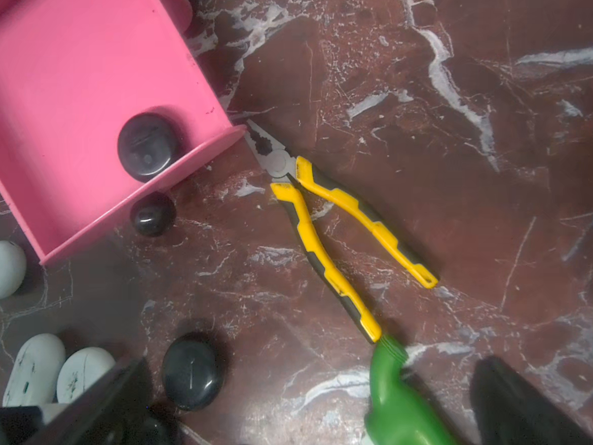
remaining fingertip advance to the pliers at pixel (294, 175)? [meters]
Around 0.166 meters forward.

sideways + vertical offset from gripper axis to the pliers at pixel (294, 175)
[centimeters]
Go 1.2 centimeters left and 2.4 centimeters down.

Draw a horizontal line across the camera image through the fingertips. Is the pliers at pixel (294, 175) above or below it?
In the camera image, the pliers at pixel (294, 175) is above the fingertips.

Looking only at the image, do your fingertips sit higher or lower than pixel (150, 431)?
The fingertips are higher in the image.

